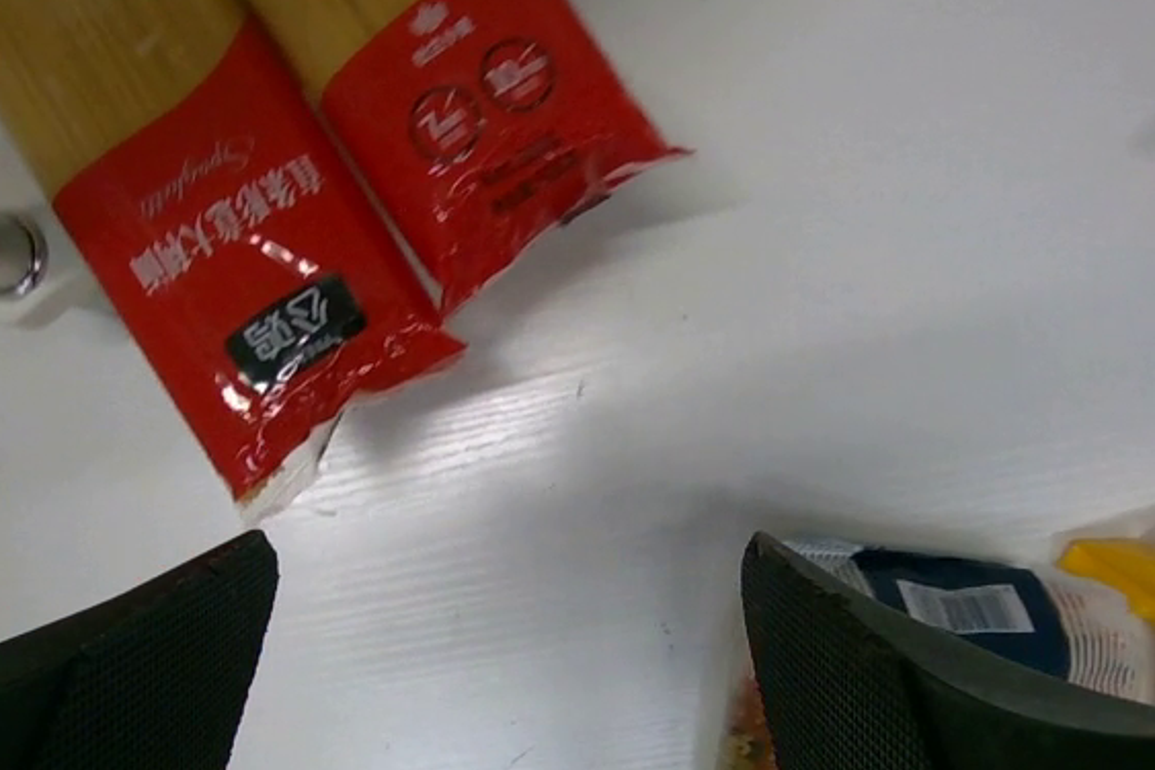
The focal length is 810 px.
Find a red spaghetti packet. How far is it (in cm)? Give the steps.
Position in the image: (505, 128)
Edges: (375, 190), (594, 41)
Apparent span = sqrt((594 - 375)**2 + (190 - 41)**2) = 265 px
Physical span ~ 7.6 cm
Distance = focal length * physical span / apparent span = 810 * 7.6 / 265 = 23.2 cm
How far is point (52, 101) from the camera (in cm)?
23.2
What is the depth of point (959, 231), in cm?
31.4
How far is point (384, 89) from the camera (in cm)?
22.8
